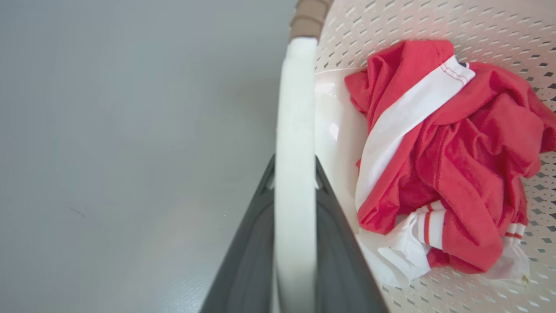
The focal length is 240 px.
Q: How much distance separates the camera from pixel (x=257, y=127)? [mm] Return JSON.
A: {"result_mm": 265}
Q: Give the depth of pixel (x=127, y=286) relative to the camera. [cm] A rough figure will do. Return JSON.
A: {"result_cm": 24}
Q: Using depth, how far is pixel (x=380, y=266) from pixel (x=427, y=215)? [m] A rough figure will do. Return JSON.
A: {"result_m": 0.05}
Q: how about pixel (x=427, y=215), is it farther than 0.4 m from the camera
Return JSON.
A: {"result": false}
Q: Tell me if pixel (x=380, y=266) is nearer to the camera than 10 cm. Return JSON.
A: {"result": false}
